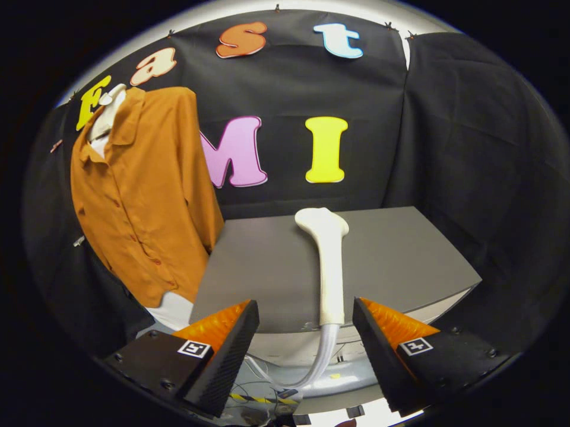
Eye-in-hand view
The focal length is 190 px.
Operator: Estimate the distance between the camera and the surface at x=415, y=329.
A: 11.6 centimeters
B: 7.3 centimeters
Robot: B
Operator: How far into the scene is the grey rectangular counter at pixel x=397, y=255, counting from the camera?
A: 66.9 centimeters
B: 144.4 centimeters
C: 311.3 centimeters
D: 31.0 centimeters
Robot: D
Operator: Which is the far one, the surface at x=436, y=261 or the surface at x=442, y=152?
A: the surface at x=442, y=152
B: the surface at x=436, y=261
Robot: A
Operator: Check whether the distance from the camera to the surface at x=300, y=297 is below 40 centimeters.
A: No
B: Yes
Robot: B
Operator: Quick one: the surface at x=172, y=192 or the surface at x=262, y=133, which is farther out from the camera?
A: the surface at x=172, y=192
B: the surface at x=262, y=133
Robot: B
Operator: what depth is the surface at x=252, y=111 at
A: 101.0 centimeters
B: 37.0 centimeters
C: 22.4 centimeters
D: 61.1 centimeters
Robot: D
